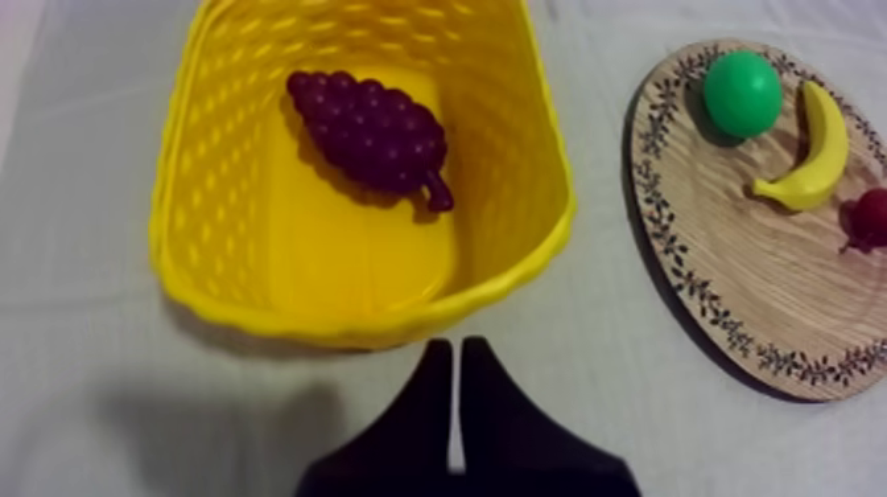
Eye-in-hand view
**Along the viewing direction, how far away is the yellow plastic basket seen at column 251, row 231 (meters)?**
0.313 m

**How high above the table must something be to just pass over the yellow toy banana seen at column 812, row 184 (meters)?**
0.039 m

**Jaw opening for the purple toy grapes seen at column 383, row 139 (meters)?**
0.063 m

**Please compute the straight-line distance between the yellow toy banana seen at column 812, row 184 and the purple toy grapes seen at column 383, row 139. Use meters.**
0.328 m

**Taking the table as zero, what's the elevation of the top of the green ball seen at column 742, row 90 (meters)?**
0.066 m

